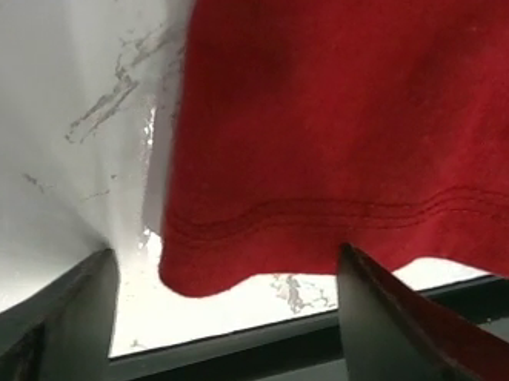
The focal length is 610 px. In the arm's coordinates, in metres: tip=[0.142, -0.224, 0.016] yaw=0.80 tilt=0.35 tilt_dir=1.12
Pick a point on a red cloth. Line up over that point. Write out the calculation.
Red cloth: pixel (452, 34)
Where the gripper would land: (223, 265)
Offset right in the picture ≈ 0.050 m
Offset up in the picture ≈ 0.055 m
Picture right, in the arm's axes = (cos(yaw), sin(yaw)) = (cos(0.80), sin(0.80)) = (0.697, 0.717)
Picture up, in the arm's axes = (-sin(yaw), cos(yaw)) = (-0.717, 0.697)
Move = offset right × picture right + offset up × picture up = 0.050 × (0.697, 0.717) + 0.055 × (-0.717, 0.697) = (-0.005, 0.074) m
Target = tip + move = (0.142, -0.224) + (-0.005, 0.074) = (0.137, -0.150) m
Distance to move = √((-0.005)² + 0.074²) = 0.074 m
Already lined up (within 0.02 m)? 0.074 ≥ 0.02, so no
